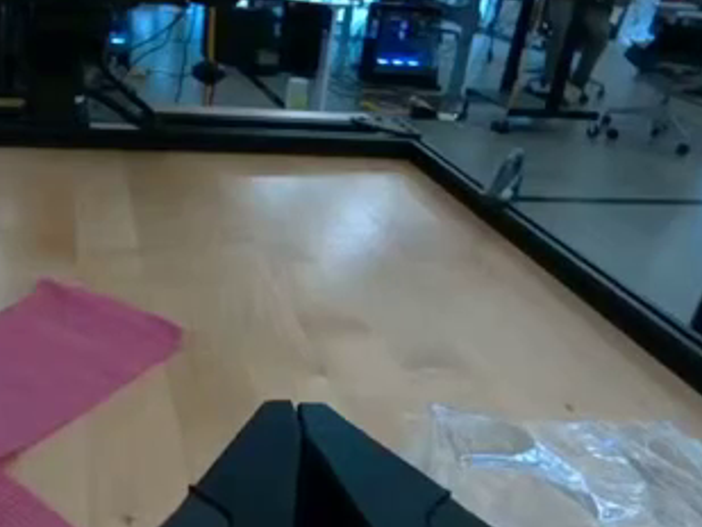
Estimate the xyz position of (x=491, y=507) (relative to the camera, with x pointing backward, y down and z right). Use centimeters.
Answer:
(-32.3, 10.4, 5.8)

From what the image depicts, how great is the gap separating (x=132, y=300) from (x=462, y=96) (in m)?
4.639

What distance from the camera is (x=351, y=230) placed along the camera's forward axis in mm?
593

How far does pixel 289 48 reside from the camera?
454.1 cm

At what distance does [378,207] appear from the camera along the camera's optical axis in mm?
652

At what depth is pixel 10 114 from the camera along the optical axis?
67.8 centimetres

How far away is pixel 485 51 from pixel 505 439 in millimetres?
4973

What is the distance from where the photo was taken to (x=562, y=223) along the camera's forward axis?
3.245 m

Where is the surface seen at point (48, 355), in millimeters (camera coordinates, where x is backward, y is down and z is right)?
(-363, 48, -157)

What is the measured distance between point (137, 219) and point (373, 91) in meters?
4.481

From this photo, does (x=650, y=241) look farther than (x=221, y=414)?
Yes

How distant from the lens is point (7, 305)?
0.399 meters

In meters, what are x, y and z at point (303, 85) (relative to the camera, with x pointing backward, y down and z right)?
(-4.541, -1.074, -0.308)

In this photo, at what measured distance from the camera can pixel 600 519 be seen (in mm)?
326

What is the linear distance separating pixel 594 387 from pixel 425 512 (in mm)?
387

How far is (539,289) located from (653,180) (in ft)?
12.263

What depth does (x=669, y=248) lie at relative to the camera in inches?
123.72

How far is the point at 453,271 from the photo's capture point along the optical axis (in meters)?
0.551

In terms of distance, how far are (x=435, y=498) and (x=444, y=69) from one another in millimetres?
5203

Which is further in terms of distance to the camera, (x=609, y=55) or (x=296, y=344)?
(x=609, y=55)

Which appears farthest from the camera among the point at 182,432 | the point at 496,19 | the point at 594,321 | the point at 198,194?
the point at 496,19

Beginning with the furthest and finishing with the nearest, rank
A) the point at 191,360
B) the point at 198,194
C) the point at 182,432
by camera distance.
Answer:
1. the point at 198,194
2. the point at 191,360
3. the point at 182,432

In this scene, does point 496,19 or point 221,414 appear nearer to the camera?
point 221,414
